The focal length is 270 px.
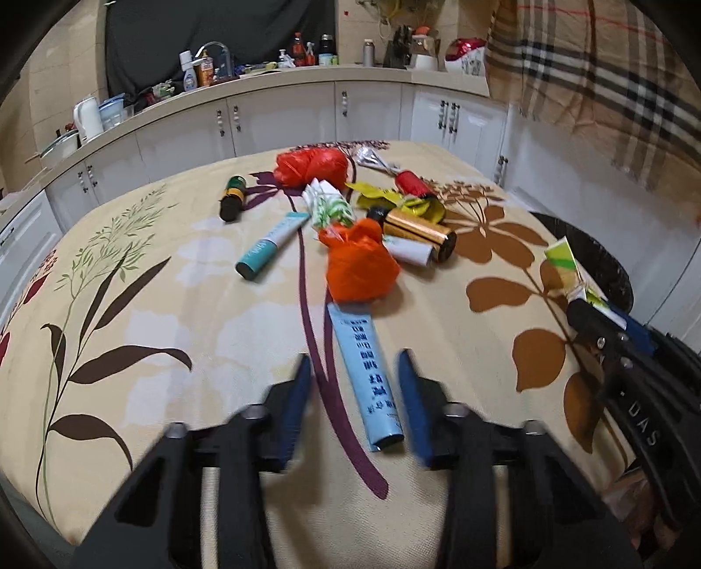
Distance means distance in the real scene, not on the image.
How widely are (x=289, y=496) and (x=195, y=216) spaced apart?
27.7 cm

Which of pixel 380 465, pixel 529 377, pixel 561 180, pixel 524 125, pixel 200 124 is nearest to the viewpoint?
pixel 380 465

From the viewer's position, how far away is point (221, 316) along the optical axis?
0.15m

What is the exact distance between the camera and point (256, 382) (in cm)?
12.5

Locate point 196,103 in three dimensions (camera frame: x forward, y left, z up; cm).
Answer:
(71.2, 61.4, 74.1)

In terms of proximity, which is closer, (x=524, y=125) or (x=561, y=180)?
(x=561, y=180)

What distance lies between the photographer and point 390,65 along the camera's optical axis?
108.1 centimetres

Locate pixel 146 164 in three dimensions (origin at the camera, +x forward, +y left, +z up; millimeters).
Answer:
(802, 908, 563)

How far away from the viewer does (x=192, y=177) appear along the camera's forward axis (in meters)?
0.35

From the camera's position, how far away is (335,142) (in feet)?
1.34

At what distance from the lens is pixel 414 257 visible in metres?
0.17

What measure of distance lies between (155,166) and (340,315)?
1.23m

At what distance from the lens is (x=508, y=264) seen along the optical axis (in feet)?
0.61

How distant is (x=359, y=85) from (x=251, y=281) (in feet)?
3.60

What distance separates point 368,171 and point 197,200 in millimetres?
218

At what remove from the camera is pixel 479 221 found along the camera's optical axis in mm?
229

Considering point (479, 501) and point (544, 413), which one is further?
point (544, 413)
